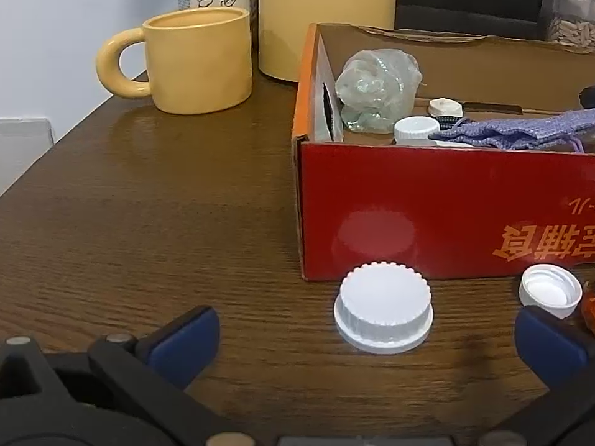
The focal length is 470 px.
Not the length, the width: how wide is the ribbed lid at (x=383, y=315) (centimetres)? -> 4.0 cm
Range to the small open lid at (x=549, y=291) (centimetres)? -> 19.7 cm
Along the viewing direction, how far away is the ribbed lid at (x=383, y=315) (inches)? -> 6.8 in
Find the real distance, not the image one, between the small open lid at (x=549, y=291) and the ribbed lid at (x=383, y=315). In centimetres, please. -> 8.0 cm
